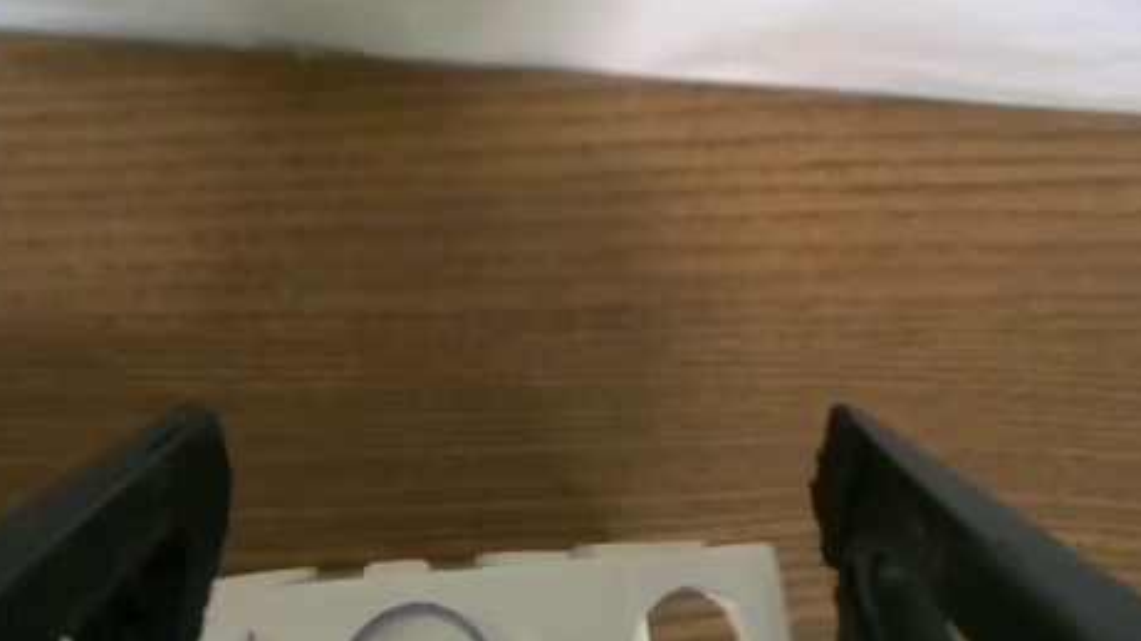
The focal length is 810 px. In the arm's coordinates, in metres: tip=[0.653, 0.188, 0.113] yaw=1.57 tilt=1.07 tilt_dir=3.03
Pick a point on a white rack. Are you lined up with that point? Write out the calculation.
White rack: pixel (501, 592)
Where the gripper would land if lowered straight down: (465, 527)
Gap right in the picture: about 0.000 m
Gap up in the picture: about -0.016 m
Picture right, in the arm's axes = (cos(yaw), sin(yaw)) = (cos(1.57), sin(1.57)) = (0.001, 1.000)
Picture up, in the arm's axes = (-sin(yaw), cos(yaw)) = (-1.000, 0.001)
Move = gap right * picture right + gap up * picture up = 0.000 * (0.001, 1.000) + (-0.016) * (-1.000, 0.001) = (0.016, 0.000) m
Goal = tip + move = (0.653, 0.188) + (0.016, 0.000) = (0.669, 0.188) m
Distance to move = sqrt(0.016^2 + 0.000^2) = 0.016 m
Lined up (within 0.02 m)? 0.016 < 0.02, so yes
